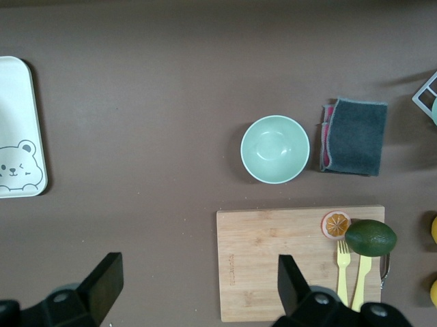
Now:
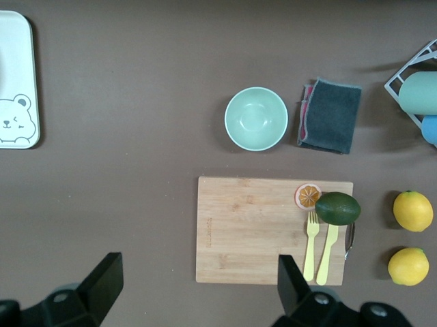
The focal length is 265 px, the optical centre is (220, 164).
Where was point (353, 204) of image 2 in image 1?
[388, 233]
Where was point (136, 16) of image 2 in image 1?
[138, 47]
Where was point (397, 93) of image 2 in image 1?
[428, 107]
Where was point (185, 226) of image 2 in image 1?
[206, 264]
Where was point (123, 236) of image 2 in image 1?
[141, 278]
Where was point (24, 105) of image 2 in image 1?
[29, 151]
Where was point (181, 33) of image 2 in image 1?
[186, 62]
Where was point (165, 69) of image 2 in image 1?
[172, 101]
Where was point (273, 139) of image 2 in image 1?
[294, 168]
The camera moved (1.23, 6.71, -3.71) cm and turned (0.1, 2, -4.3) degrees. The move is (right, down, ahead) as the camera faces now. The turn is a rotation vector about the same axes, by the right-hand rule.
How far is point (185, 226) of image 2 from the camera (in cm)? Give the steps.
In image 1: (206, 264)
Lens distortion: small
With the camera's turn undone = (206, 264) rotated by (-0.1, -2, 4.3) degrees = (189, 263)
Parallax in y = 263 − 226 = 37 px
Pixels from centre = 263 − 164 = 99 px
Depth = (focal length × move down − pixels from centre × move ahead) ÷ parallax = (265 × 6.71 − 99 × (-3.71)) ÷ 37 = (1778.15 − (-367.29)) ÷ 37 = 2145.44 ÷ 37 = 58.0 cm
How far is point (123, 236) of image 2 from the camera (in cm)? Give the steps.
In image 1: (141, 278)
Lens distortion: small
With the camera's turn undone = (141, 278) rotated by (-0.1, -2, 4.3) degrees = (122, 273)
Parallax in y = 273 − 236 = 37 px
Pixels from centre = 273 − 164 = 109 px
Depth = (focal length × move down − pixels from centre × move ahead) ÷ parallax = (265 × 6.71 − 109 × (-3.71)) ÷ 37 = (1778.15 − (-404.39)) ÷ 37 = 2182.54 ÷ 37 = 59.0 cm
